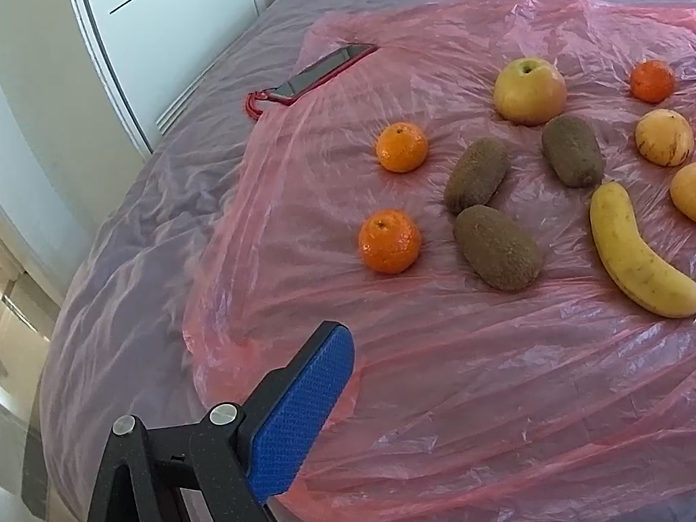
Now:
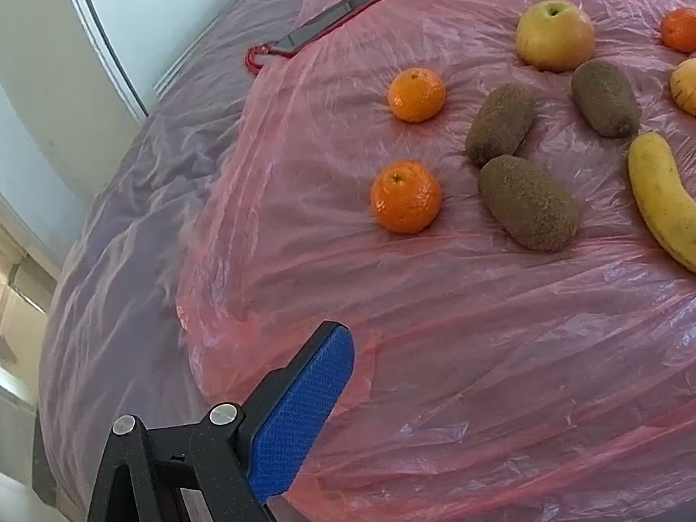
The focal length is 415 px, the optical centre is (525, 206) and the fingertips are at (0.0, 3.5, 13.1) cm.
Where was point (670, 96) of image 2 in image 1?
[635, 146]
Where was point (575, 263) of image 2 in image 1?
[536, 301]
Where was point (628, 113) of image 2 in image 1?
[591, 165]
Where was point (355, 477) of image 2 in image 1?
[338, 479]
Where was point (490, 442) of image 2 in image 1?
[456, 453]
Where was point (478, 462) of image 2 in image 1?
[444, 470]
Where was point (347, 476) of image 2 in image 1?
[331, 479]
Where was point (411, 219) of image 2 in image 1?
[393, 261]
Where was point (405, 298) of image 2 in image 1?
[387, 329]
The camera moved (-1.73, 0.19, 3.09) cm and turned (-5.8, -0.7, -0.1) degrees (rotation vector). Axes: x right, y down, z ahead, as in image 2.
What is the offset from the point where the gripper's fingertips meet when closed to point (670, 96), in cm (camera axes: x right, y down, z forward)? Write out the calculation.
In image 1: (635, 146)
Lens distortion: too large to triangulate
Depth: about 31.8 cm
Right of the camera: about 12.0 cm
Down from the camera: about -9.0 cm
Offset = (right, down, depth) - fingertips = (12.0, -9.0, 31.8) - (0.0, 3.5, 13.1) = (12.0, -12.5, 18.7) cm
Between the fingers? no
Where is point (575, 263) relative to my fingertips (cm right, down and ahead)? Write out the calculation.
In image 1: (536, 301)
Lens distortion: small
With the camera's turn undone = (536, 301) rotated by (5.8, 0.7, 0.1) degrees = (541, 258)
Parallax in x = 541 - 575 = -34 px
Pixels from centre = 541 - 525 = 16 px
Depth = (focal length * move right - pixels from centre * move ahead) / parallax = (415 * (-1.73) - 16 * 3.09) / (-34) = (-717.95 - 49.44) / (-34) = -767.39 / (-34) = 22.6 cm
Right of the camera = (x - centre x) * depth / focal length = (575 - 525) * 22.6 / 415 = 2.7 cm
Down from the camera = (y - centre y) * depth / focal length = (263 - 206) * 22.6 / 415 = 3.1 cm
Offset = (right, down, depth) - fingertips = (2.7, 3.1, 22.6) - (0.0, 3.5, 13.1) = (2.7, -0.4, 9.5) cm
Between the fingers? no
